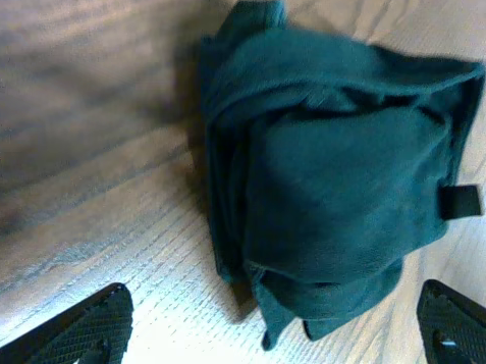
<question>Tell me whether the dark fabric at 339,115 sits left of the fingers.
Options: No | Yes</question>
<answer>No</answer>
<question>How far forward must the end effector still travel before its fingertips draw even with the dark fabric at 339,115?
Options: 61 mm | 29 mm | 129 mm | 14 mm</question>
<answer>61 mm</answer>
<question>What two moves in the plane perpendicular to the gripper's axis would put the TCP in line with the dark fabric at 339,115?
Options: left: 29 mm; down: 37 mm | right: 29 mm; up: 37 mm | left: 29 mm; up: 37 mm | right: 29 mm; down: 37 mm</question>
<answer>right: 29 mm; up: 37 mm</answer>
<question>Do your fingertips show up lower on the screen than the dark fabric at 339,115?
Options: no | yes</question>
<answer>yes</answer>
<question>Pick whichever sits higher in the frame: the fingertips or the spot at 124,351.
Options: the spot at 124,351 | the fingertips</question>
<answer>the fingertips</answer>
